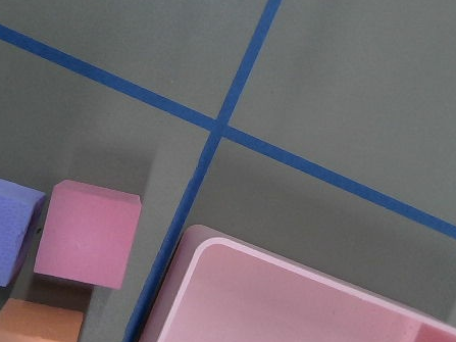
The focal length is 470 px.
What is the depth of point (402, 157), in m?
0.393
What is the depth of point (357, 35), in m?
0.381
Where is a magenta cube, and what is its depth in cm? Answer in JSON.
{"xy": [88, 234], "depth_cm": 31.4}
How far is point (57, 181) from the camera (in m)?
0.367
